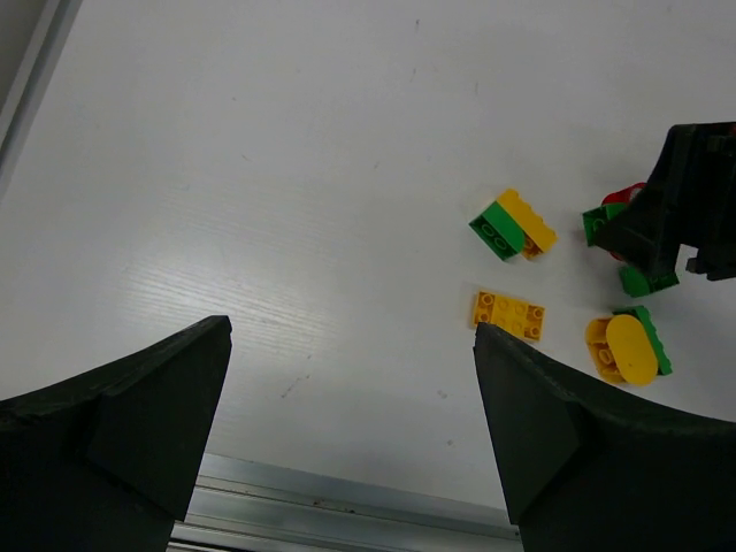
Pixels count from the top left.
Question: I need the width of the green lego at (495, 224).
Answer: 4.6 cm

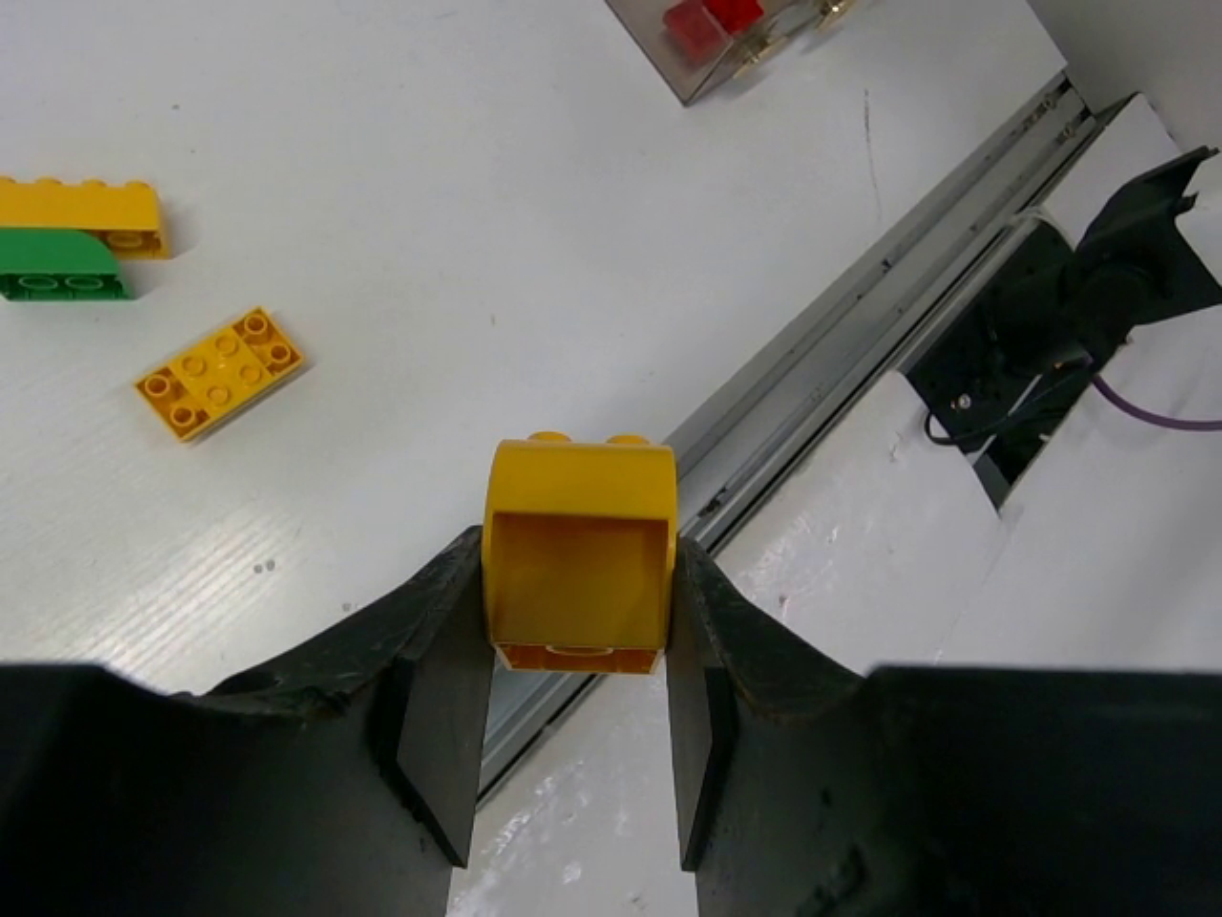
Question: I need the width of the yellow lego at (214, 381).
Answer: 3.3 cm

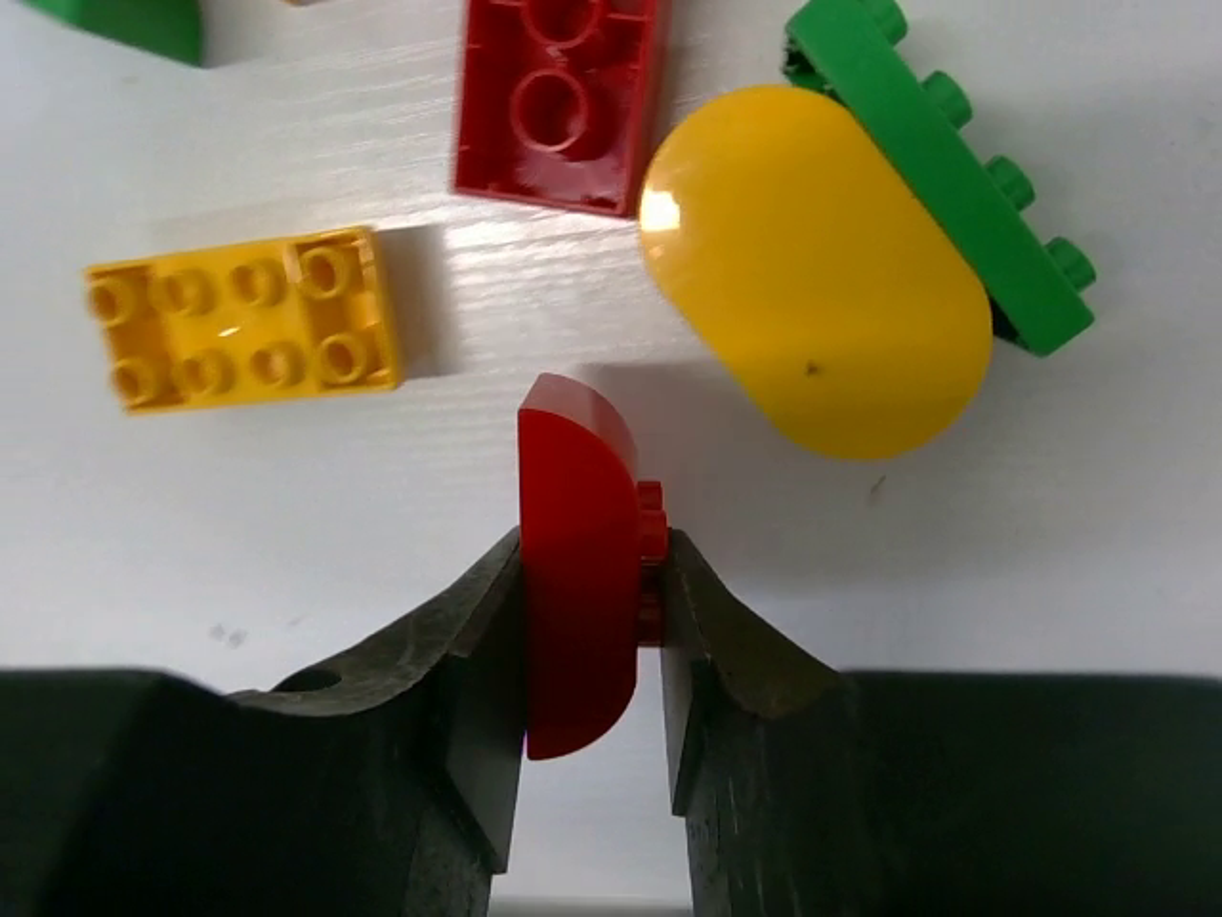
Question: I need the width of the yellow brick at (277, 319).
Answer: 3.1 cm

